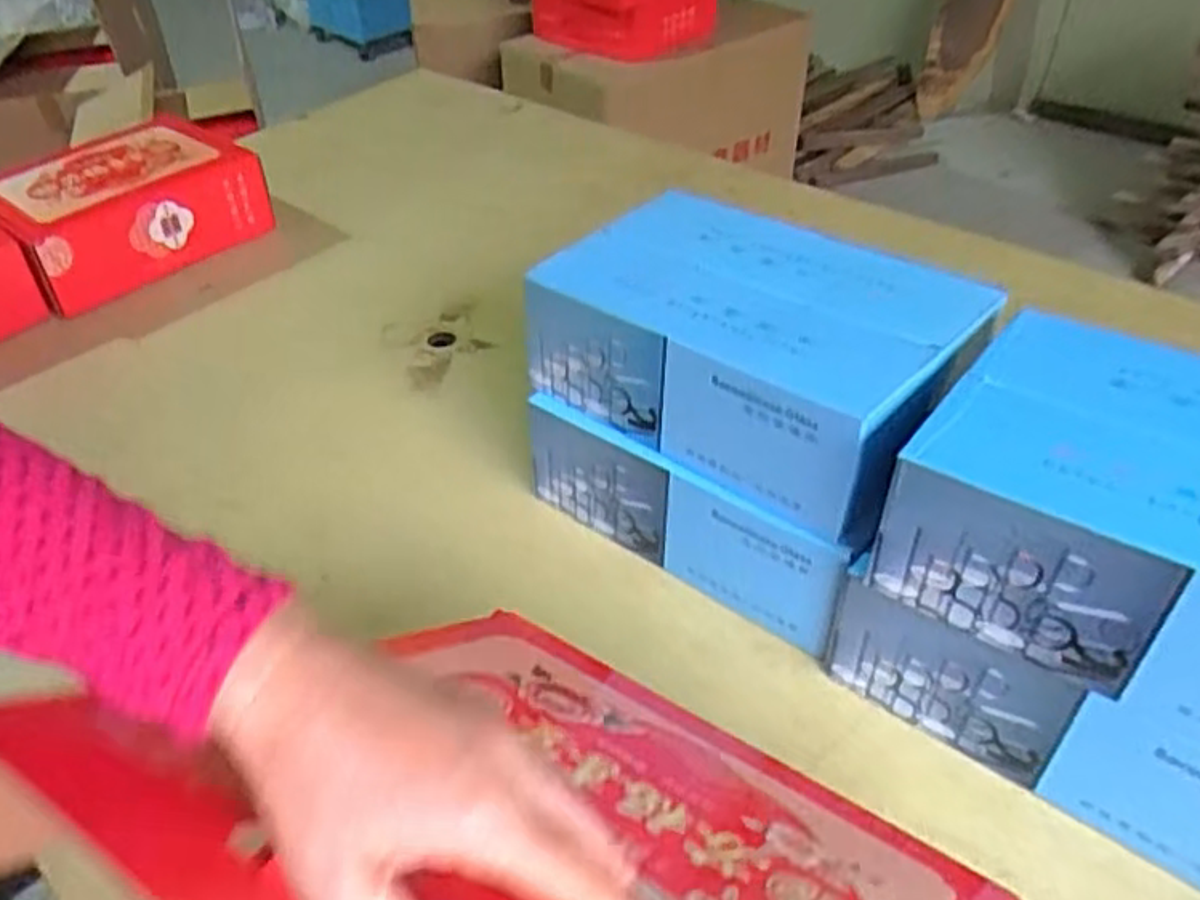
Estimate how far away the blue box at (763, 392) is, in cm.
73.8
